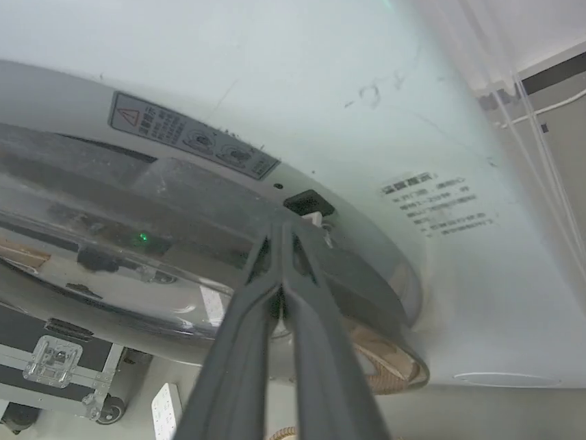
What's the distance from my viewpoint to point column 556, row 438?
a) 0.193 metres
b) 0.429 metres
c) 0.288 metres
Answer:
b) 0.429 metres
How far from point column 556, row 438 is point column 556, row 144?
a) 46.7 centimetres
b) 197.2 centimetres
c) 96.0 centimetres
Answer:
a) 46.7 centimetres
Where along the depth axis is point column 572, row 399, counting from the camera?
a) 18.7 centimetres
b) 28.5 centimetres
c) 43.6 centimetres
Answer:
c) 43.6 centimetres
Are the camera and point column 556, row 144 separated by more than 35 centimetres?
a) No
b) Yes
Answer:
b) Yes
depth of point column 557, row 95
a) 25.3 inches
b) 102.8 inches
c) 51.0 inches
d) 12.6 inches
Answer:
a) 25.3 inches
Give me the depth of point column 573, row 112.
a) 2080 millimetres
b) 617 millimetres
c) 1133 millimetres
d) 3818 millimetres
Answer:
b) 617 millimetres
